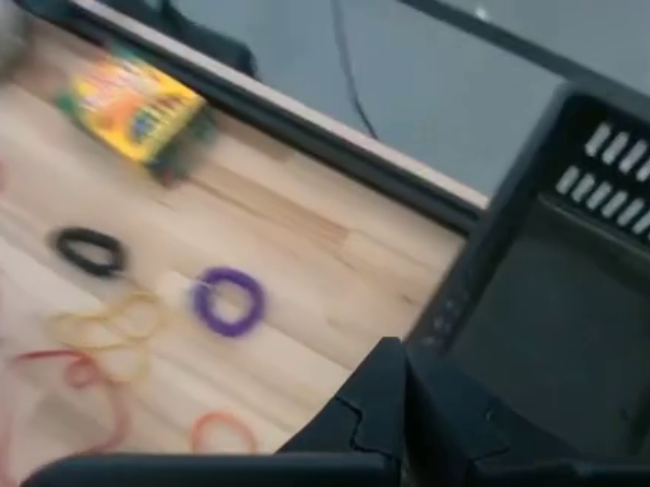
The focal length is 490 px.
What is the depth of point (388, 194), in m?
0.382
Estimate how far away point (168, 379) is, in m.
0.341
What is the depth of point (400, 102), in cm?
141.8
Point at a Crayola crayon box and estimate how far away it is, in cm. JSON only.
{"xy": [134, 107], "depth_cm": 38.0}
